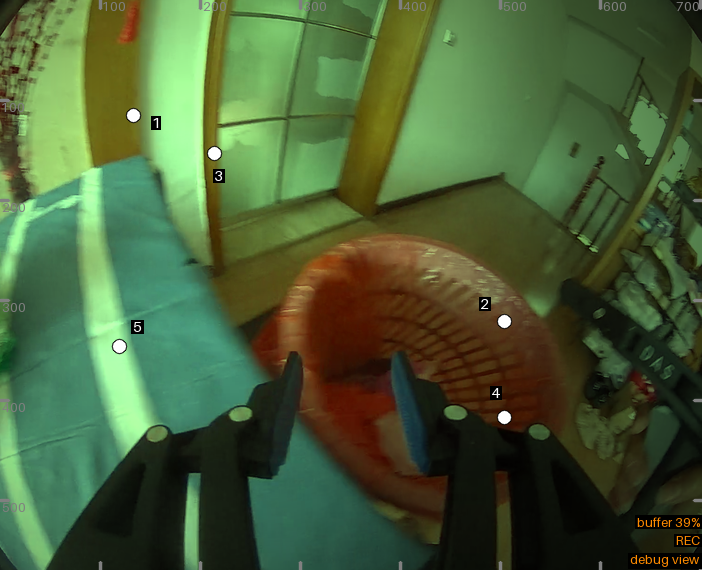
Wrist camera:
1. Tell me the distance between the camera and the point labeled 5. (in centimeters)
14.6 cm.
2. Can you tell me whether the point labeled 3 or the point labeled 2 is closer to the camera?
The point labeled 2.
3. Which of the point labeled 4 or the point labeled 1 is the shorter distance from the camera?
The point labeled 4.
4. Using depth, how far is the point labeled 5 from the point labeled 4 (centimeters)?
37.5 cm.
